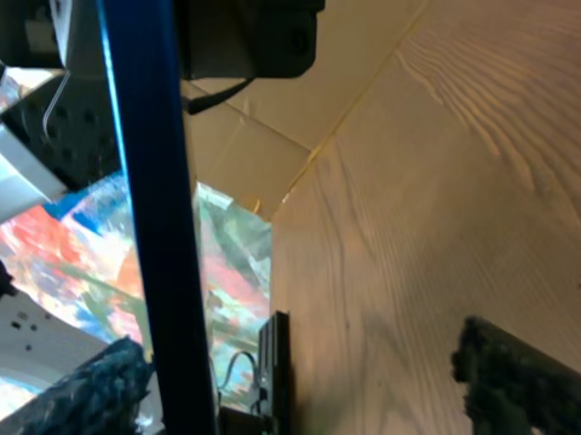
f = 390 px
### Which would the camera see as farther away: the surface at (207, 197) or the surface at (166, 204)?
surface at (207, 197)

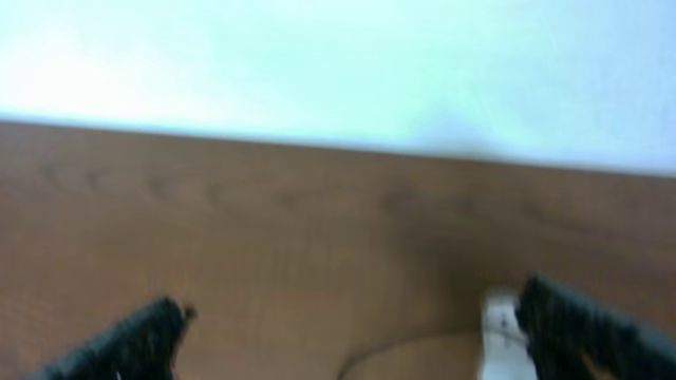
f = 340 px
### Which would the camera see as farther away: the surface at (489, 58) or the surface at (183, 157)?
surface at (183, 157)

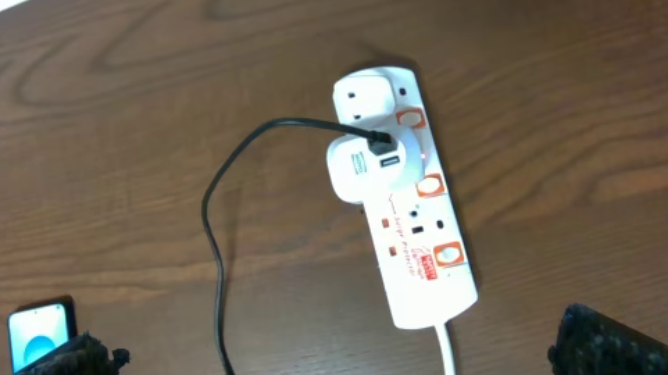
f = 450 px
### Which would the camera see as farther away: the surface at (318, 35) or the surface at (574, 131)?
surface at (318, 35)

